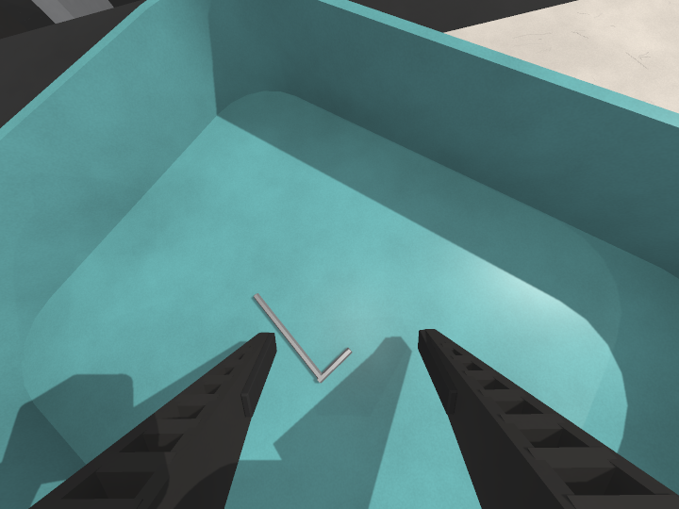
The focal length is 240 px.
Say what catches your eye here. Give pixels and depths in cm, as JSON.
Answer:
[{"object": "hex key", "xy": [298, 348], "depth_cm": 11.2}, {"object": "bin", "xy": [342, 241], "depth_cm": 12.7}]

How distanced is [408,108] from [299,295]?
0.348ft

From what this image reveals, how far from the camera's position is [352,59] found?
0.112 metres

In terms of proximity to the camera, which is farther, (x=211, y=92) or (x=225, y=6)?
(x=211, y=92)

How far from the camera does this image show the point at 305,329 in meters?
0.117

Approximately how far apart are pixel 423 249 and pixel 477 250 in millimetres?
26

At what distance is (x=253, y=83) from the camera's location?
0.155 metres

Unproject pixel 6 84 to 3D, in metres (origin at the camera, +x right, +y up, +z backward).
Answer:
(-0.262, 0.134, -0.189)

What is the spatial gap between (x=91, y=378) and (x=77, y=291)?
4.8 centimetres

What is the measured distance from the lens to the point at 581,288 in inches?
4.40

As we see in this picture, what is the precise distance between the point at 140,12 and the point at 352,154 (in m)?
0.111

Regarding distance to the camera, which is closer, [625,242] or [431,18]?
[625,242]

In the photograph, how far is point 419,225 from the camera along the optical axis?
0.415ft

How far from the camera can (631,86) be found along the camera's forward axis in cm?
14.3

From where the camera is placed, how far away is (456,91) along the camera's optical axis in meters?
0.097

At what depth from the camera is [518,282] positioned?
115mm

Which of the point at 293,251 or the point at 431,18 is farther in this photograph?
the point at 431,18

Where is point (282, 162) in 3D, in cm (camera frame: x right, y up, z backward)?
(-3.4, 5.5, -14.4)
